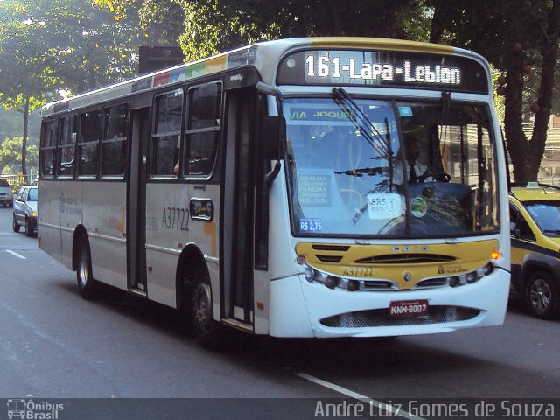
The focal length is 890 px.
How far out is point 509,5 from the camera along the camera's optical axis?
17.5 m

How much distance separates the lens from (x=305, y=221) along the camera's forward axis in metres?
7.87

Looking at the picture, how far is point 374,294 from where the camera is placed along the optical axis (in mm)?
7871

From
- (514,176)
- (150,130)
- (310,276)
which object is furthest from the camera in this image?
(514,176)

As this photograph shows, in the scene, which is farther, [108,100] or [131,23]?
[131,23]

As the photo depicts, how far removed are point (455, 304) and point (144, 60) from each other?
2151 cm

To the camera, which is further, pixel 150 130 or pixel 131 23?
pixel 131 23

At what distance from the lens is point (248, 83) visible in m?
8.51

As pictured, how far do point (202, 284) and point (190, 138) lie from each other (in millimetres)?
1640

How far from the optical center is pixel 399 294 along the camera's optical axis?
796 cm

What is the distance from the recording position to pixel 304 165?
26.0 ft

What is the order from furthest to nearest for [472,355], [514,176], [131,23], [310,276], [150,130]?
[131,23] > [514,176] > [150,130] > [472,355] > [310,276]

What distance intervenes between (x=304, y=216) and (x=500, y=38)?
13.0 metres

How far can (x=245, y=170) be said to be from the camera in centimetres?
869

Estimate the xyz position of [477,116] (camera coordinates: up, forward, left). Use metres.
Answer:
(0.92, 8.77, -1.94)

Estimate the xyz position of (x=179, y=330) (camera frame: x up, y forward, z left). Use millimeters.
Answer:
(-1513, 11227, 1260)

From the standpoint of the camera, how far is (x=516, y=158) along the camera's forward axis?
17.7 m

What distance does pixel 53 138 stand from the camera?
15992 mm

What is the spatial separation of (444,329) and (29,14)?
46576 mm

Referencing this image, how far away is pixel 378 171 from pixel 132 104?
4.84 metres

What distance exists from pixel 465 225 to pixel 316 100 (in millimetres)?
1863

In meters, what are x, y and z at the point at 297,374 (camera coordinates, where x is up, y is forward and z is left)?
(-1.55, 8.38, -0.17)

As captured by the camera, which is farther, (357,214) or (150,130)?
(150,130)
